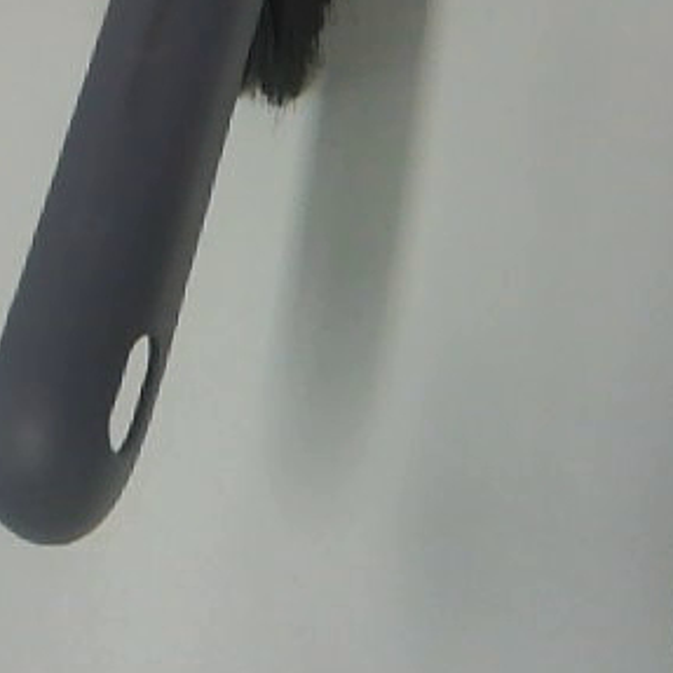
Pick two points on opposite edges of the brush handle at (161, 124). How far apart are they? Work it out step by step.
Physical size ≈ 2.9 cm
Opposite edges: (78, 99), (223, 144)
Apparent size = sqrt((223 - 78)^2 + (144 - 99)^2) = 152 px
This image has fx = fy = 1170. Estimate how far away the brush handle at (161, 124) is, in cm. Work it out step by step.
Distance from the camera = focal length * physical size / apparent size = 1170 * 2.9 / 152 = 22.3 cm
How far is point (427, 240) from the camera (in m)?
0.34
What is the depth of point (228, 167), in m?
0.35
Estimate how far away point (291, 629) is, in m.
0.32
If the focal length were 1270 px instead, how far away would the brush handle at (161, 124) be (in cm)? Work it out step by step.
Distance from the camera = focal length * physical size / apparent size = 1270 * 2.9 / 152 = 24.2 cm
